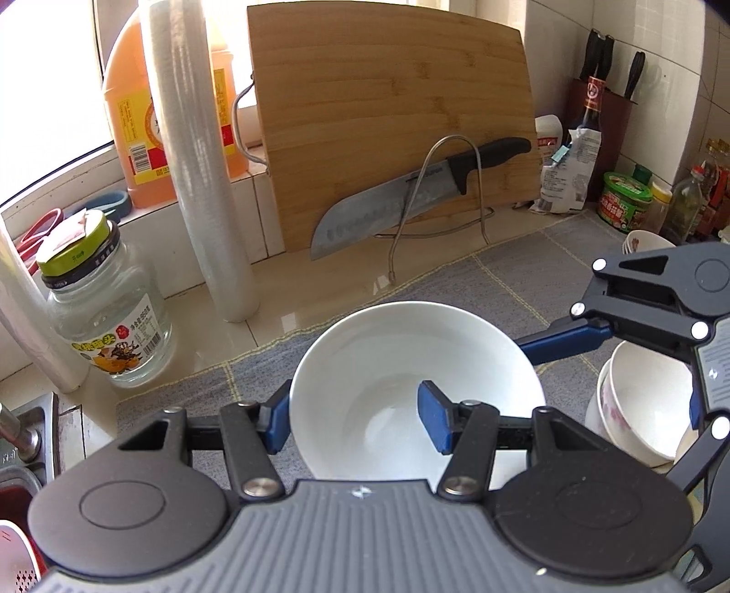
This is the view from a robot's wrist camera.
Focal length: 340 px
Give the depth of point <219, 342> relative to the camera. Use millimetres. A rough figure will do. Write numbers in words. three hundred one millimetres
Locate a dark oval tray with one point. no dark oval tray in this image
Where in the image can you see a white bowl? <388, 346>
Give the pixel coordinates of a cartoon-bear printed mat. not in the image
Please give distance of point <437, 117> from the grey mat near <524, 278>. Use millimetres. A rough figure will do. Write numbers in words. two hundred four millimetres
